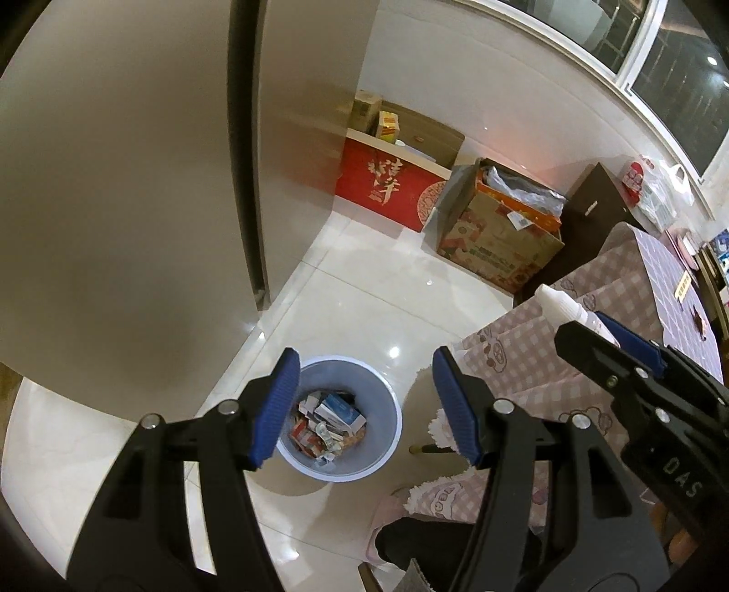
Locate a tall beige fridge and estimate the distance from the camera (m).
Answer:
[136, 182], 0.203 m

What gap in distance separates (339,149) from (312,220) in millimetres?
238

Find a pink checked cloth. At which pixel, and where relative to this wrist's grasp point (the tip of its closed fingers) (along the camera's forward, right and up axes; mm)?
(546, 355), offset (181, 240, -63)

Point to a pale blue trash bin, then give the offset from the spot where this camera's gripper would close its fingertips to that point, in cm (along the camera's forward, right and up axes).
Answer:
[392,423], offset (36.1, 4.8, -23.8)

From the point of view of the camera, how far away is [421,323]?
90.3 centimetres

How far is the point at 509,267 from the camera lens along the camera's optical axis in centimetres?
98.1

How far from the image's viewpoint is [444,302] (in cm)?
97.1

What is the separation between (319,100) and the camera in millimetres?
493

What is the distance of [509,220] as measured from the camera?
847mm

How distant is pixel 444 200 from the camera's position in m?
1.21

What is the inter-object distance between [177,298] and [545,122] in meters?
1.19

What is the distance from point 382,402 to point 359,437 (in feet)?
0.51

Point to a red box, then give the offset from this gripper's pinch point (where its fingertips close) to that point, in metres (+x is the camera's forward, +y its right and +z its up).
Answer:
(387, 186), offset (0.888, 0.077, 0.392)

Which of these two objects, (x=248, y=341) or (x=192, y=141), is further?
(x=248, y=341)

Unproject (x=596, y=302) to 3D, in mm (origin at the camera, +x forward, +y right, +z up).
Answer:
(246, 267, -24)

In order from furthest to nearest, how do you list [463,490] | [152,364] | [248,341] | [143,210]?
[248,341] > [152,364] > [463,490] > [143,210]

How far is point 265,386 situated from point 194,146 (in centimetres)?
31.0

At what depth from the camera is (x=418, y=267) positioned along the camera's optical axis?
1.03m

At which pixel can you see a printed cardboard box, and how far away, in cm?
(496, 241), 92.7 cm

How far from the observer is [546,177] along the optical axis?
2.989ft

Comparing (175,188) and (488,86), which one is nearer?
(175,188)

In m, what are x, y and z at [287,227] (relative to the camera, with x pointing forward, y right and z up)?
(0.673, -0.198, 0.137)
